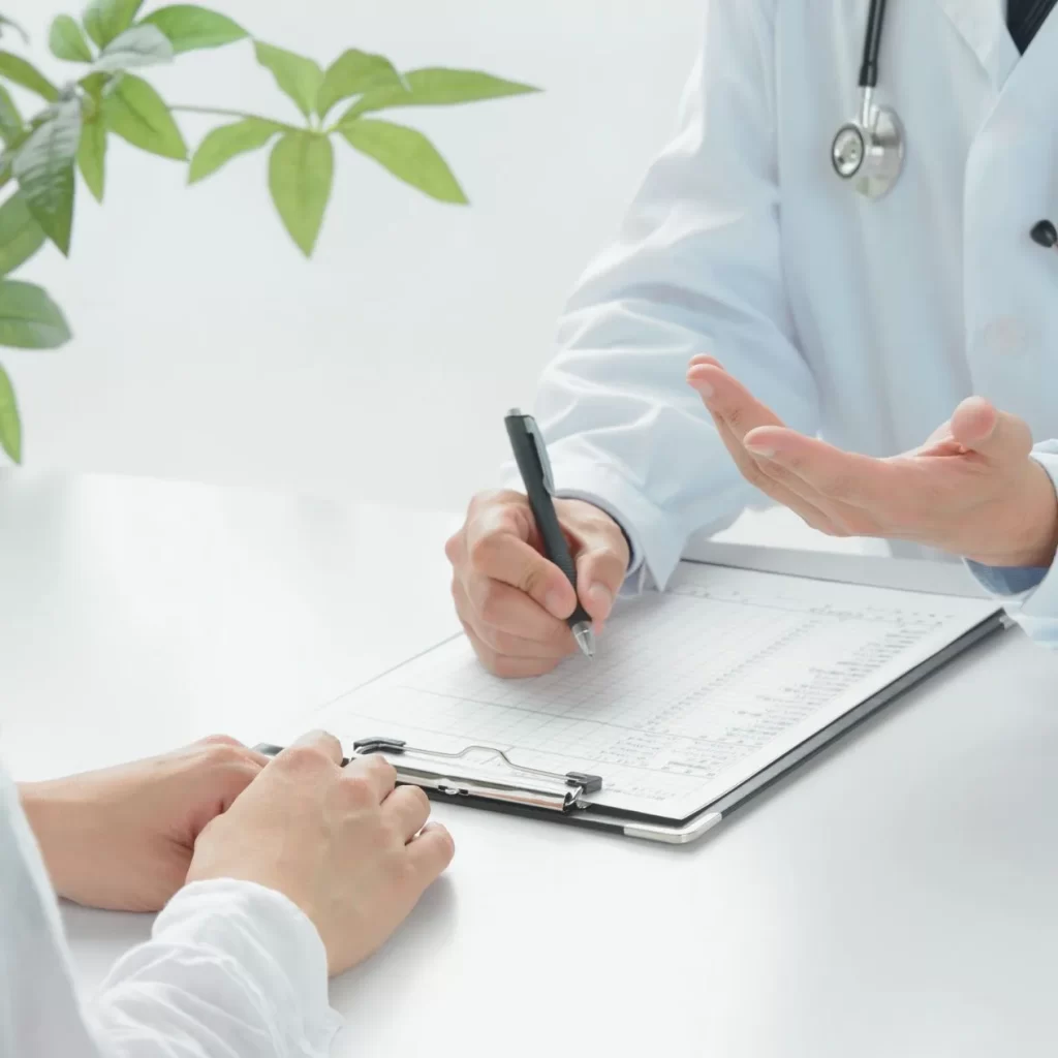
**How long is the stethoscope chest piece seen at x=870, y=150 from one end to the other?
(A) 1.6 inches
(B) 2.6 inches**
B

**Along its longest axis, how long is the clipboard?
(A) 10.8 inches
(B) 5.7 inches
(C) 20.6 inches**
A

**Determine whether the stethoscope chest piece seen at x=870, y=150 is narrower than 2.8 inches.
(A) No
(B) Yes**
B

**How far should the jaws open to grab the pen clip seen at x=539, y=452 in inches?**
0.2 inches

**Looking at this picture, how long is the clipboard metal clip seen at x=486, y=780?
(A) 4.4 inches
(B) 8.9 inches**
A

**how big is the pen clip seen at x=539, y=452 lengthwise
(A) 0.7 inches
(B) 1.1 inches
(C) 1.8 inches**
C

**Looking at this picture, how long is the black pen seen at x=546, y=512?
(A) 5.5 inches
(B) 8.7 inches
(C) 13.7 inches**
A

